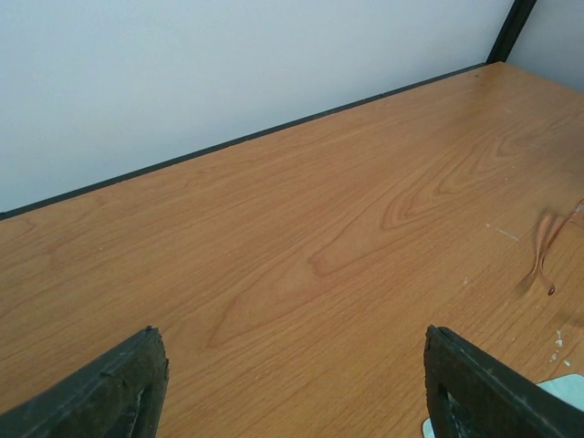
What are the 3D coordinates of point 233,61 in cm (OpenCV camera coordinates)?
(-6.4, -18.2, 40.9)

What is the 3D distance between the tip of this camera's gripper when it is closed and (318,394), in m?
0.164

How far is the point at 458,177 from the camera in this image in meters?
0.429

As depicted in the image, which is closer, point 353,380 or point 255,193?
point 353,380

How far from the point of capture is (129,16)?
1.039 ft

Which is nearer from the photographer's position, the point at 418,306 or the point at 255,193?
the point at 418,306

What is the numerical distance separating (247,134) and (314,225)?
0.668 ft

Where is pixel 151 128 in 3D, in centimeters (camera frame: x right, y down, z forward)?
(-15.3, -10.3, 39.7)

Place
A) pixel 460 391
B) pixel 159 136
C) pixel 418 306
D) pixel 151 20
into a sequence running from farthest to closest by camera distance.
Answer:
pixel 159 136, pixel 151 20, pixel 418 306, pixel 460 391

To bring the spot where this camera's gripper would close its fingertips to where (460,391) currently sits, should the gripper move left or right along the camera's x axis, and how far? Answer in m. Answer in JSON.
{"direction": "right", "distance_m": 0.037}

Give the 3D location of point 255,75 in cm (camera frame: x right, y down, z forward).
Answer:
(-4.1, -17.9, 43.9)

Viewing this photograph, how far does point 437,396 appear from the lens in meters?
0.091

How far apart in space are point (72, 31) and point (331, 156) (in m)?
0.284

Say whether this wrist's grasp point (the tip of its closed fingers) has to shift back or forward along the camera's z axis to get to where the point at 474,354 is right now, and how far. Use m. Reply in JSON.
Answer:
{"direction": "back", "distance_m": 0.020}

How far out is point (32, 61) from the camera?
294 millimetres

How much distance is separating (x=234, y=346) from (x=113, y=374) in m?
0.193

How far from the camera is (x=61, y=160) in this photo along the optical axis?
35.7 cm

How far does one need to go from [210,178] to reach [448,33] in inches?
20.97

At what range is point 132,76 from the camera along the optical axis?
35.0 cm

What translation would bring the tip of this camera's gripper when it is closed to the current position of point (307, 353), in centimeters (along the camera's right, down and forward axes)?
(1.2, 6.1, 16.1)

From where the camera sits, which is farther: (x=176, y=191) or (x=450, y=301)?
(x=176, y=191)

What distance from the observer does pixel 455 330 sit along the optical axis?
0.280 meters

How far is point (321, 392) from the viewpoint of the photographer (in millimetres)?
237

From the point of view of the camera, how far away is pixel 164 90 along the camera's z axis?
380 millimetres

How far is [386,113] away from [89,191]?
0.408 meters

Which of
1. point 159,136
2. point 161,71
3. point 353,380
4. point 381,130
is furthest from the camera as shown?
point 381,130

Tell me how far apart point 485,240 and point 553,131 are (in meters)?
0.314
